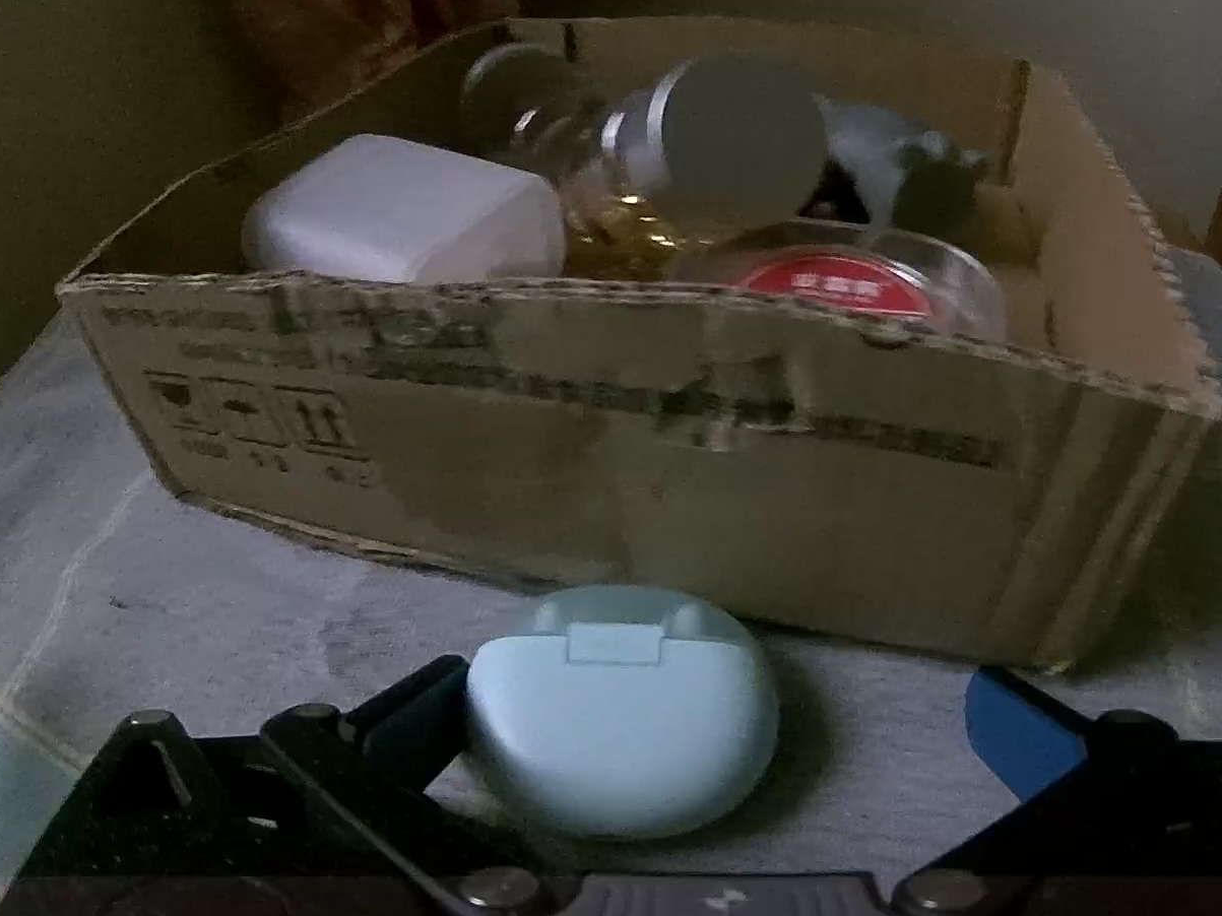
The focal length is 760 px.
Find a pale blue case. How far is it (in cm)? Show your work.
Location: (620, 716)
Opposite edges: (466, 713), (779, 713)
Size in the image = 779 − 466 = 313 px
Physical size ≈ 5.4 cm
Distance = focal length × physical size ÷ size in the image = 760 × 5.4 ÷ 313 = 13.1 cm
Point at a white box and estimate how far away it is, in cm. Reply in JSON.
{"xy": [406, 213], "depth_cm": 17.5}
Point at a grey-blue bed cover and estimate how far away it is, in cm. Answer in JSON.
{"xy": [953, 772], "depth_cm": 13.8}
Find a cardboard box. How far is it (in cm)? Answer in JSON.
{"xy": [650, 467], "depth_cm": 12.6}
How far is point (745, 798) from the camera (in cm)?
13.5
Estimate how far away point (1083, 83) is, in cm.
62.3
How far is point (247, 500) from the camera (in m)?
0.17
